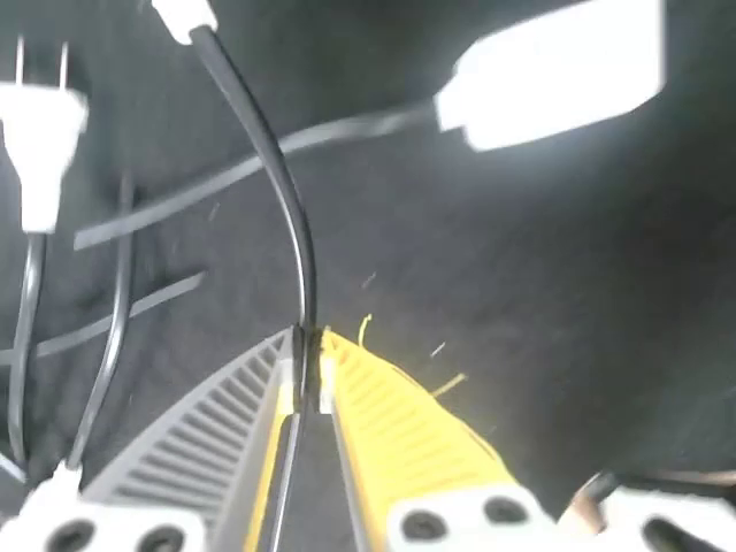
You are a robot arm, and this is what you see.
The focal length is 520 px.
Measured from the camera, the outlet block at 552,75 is 17.4 centimeters away.
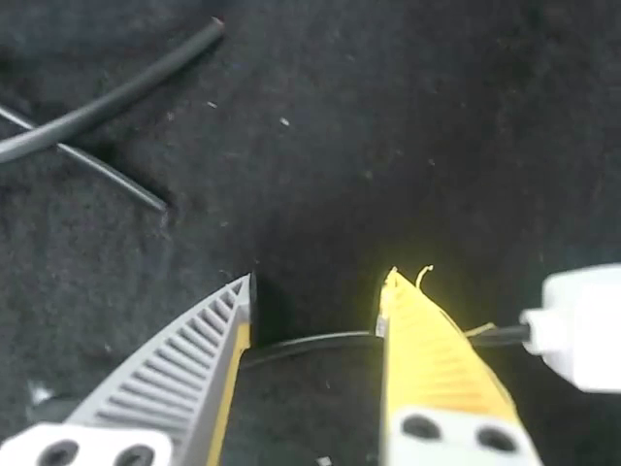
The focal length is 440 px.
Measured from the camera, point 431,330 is 9.9 centimeters away.
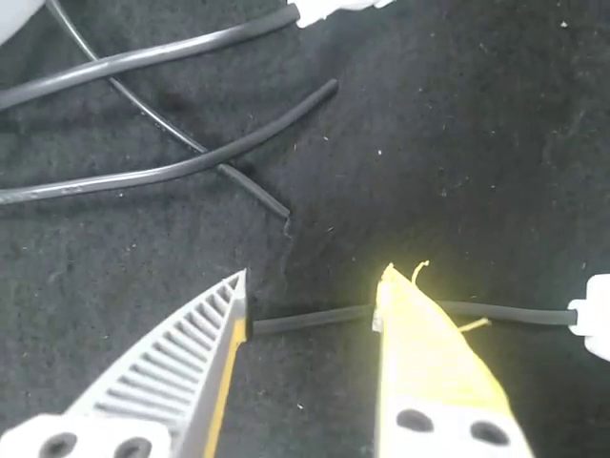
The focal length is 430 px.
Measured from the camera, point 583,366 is 15.1 centimeters away.
